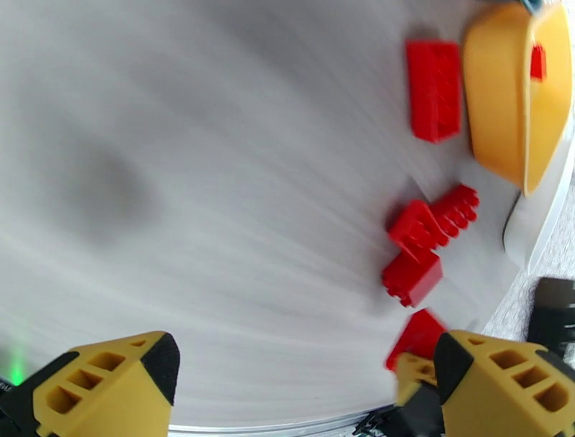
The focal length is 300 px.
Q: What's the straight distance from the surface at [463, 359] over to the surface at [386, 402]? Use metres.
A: 0.465m
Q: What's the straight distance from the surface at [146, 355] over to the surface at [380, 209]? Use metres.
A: 0.171m
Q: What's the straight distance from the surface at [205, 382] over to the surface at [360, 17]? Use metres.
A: 0.256m
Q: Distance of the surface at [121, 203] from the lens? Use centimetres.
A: 11.6cm
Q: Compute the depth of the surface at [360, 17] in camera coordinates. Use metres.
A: 0.137m
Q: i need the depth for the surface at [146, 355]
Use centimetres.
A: 7.2cm
